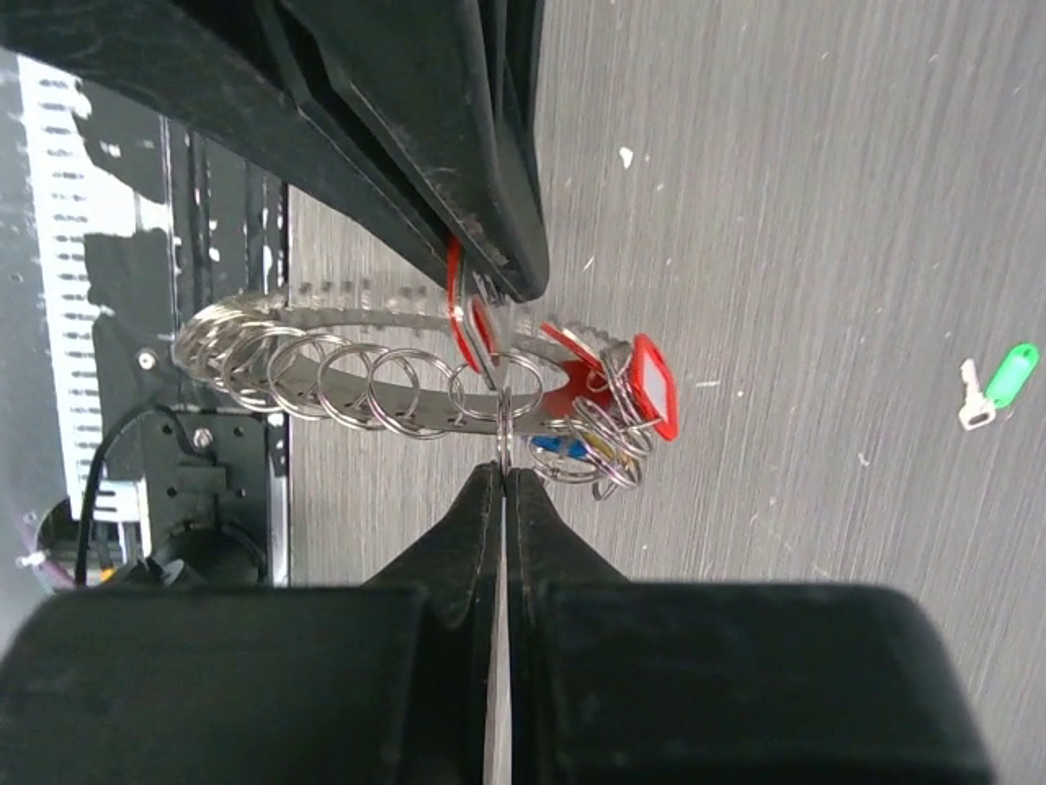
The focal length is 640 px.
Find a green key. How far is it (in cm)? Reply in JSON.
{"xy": [1022, 358], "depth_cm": 44.9}
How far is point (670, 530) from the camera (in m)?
0.452
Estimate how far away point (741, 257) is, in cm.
40.2
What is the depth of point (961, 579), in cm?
50.0
